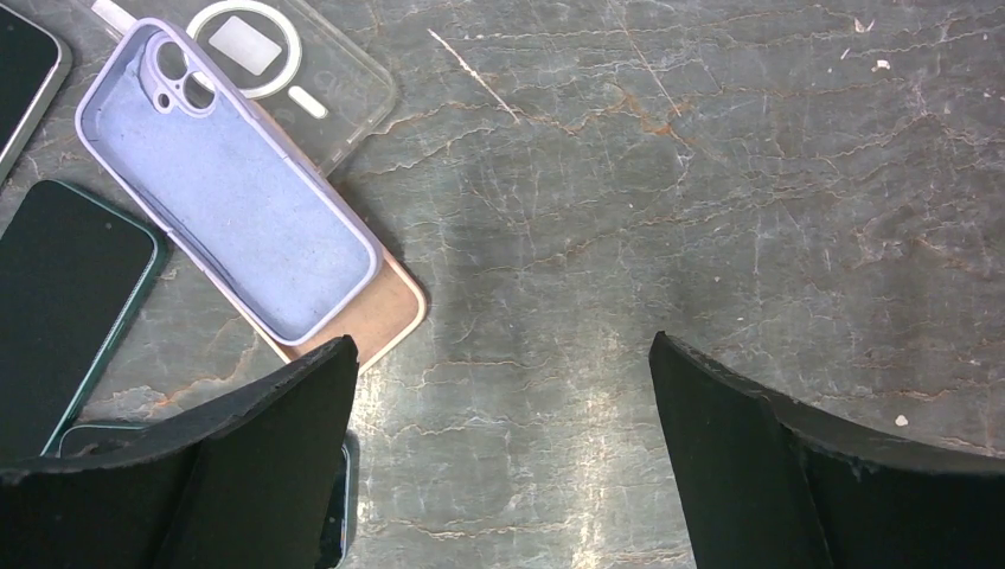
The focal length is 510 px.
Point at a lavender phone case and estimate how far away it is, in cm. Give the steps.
Pixel: (226, 196)
Edges: (107, 60), (343, 308)
Span in the image = √((343 - 107)² + (308 - 60)²) = 342 px
Physical span ≈ 15.2 cm
Depth = focal length × physical span / span in the image = 510 × 15.2 / 342 = 22.7 cm
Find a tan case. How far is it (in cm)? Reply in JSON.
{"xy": [384, 313], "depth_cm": 27.0}
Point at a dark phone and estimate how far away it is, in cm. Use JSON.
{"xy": [64, 308], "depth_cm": 25.5}
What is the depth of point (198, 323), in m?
0.267
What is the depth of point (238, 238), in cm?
25.1
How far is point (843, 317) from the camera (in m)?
0.289
